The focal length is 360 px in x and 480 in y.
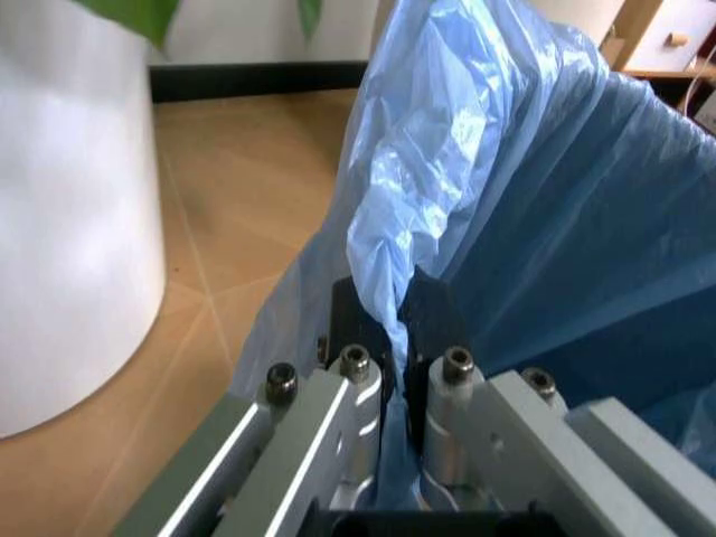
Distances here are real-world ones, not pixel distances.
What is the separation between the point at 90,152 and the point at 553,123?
34.5 centimetres

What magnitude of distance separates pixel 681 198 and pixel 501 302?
0.09m

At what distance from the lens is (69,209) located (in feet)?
1.01

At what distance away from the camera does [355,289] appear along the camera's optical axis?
11.2 centimetres

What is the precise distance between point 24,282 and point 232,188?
0.41 meters

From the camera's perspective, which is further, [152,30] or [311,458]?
[152,30]

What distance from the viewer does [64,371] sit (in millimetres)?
383

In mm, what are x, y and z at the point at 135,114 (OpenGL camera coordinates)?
(-210, 110, -343)

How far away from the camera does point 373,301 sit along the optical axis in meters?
0.10

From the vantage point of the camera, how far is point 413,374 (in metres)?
0.10

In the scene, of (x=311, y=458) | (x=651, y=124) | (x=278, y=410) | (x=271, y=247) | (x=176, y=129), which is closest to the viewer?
(x=311, y=458)

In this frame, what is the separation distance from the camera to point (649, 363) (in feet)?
0.66

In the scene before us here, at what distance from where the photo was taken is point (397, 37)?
12.9 centimetres

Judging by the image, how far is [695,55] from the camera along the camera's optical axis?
141.6 centimetres

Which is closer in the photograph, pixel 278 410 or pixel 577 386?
pixel 278 410

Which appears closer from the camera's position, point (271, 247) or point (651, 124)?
point (651, 124)

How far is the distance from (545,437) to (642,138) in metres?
0.16

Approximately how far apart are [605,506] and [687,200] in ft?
0.59

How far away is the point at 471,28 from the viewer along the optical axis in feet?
0.42

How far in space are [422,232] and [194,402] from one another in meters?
0.45

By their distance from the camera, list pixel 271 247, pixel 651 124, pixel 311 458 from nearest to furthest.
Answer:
pixel 311 458 < pixel 651 124 < pixel 271 247

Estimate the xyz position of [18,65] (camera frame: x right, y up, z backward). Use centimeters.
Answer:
(-22.4, 10.0, -23.8)

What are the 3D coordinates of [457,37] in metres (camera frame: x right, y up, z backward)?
(0.036, 0.061, -0.127)
